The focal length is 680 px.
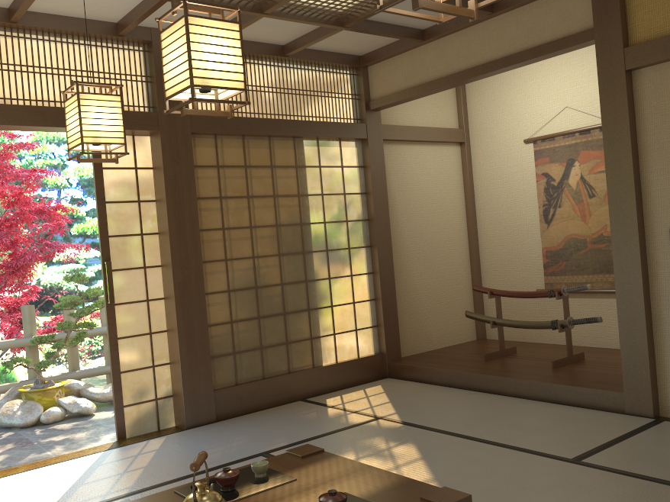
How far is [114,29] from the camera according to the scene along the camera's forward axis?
4.83 m

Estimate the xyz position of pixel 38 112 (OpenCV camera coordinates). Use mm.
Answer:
(-1969, -920, 4485)

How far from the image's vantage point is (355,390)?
582 centimetres

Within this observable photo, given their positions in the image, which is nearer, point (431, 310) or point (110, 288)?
point (110, 288)

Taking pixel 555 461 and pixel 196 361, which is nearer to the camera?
pixel 555 461

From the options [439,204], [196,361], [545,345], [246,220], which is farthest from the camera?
[439,204]

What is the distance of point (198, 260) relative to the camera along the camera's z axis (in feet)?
16.9

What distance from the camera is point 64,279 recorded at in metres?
6.43

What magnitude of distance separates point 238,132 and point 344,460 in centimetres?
321

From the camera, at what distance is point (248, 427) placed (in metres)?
4.92

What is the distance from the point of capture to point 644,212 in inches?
171

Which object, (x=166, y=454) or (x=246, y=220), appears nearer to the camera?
(x=166, y=454)

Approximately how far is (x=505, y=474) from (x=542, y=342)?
130 inches

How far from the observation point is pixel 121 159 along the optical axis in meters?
5.02

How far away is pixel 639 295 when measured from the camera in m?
4.34

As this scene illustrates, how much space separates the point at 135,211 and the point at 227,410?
1.70 meters

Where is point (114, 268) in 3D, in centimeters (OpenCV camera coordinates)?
(-161, 13, 496)

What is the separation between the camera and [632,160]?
4306 mm

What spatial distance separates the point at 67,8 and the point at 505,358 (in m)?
4.44

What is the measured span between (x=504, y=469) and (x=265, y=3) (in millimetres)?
3310

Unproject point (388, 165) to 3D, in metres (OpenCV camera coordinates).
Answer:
(0.51, -0.82, 6.51)

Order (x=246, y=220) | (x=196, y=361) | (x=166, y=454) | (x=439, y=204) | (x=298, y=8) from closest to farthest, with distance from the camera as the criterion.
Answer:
(x=166, y=454) < (x=298, y=8) < (x=196, y=361) < (x=246, y=220) < (x=439, y=204)

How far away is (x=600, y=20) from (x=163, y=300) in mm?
3660
